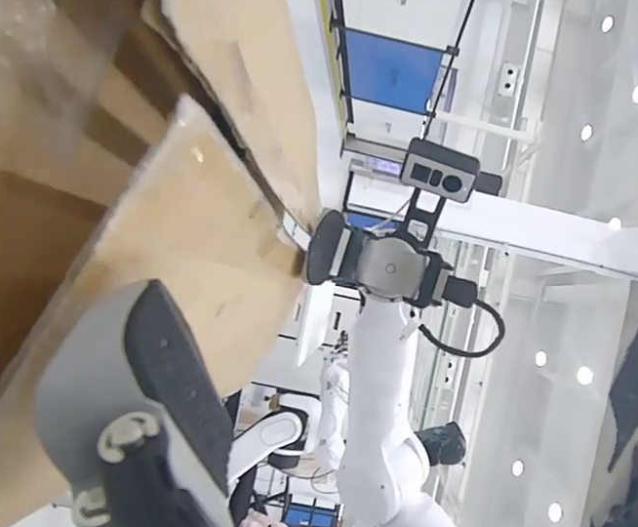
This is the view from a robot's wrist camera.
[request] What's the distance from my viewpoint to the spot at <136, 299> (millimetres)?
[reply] 103 mm
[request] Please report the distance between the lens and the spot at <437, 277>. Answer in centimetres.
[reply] 38.0 cm
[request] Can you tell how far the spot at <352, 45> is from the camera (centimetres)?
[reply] 406.7 cm
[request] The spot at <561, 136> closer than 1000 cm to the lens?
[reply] yes
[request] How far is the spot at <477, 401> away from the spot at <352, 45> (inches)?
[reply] 188.1 in
